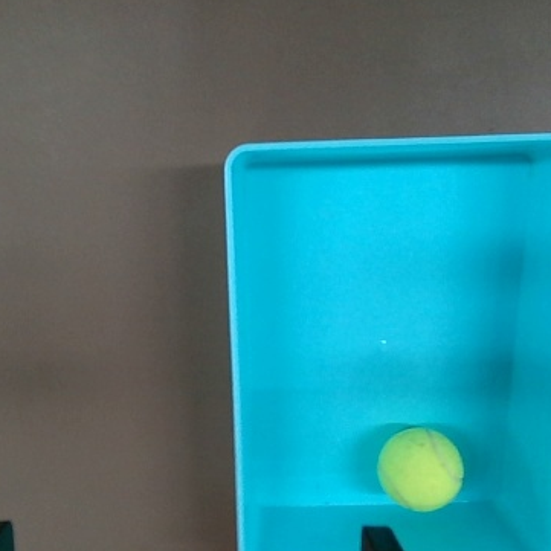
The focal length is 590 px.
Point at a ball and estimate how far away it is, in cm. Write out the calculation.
Position in the image: (418, 467)
Edges: (377, 470), (463, 470)
Span in the image = 463 - 377 = 86 px
True span ~ 6.5 cm
Depth = focal length * true span / span in the image = 590 * 6.5 / 86 = 44.6 cm
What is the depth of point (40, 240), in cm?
47.0
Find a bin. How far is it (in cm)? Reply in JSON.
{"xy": [235, 353], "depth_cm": 38.5}
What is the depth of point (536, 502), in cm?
45.9
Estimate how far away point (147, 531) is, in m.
0.54
